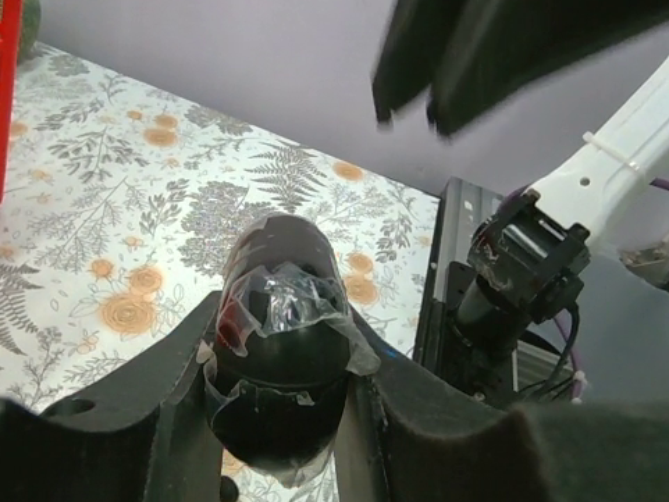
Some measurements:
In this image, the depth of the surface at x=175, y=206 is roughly 550 millimeters.
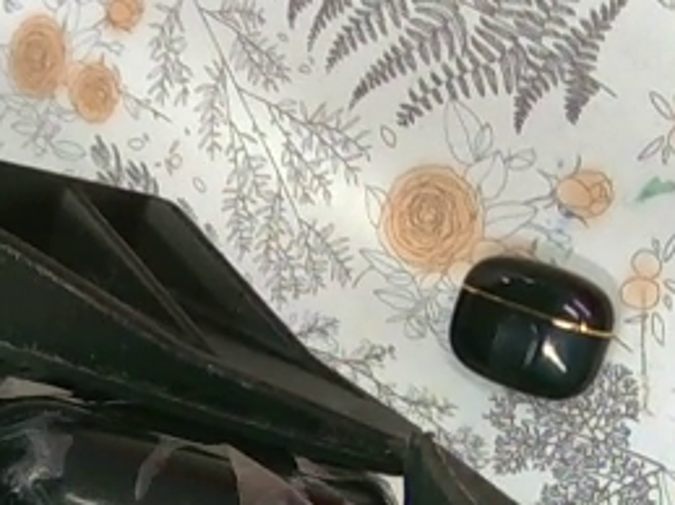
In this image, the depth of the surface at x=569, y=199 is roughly 372 millimeters.
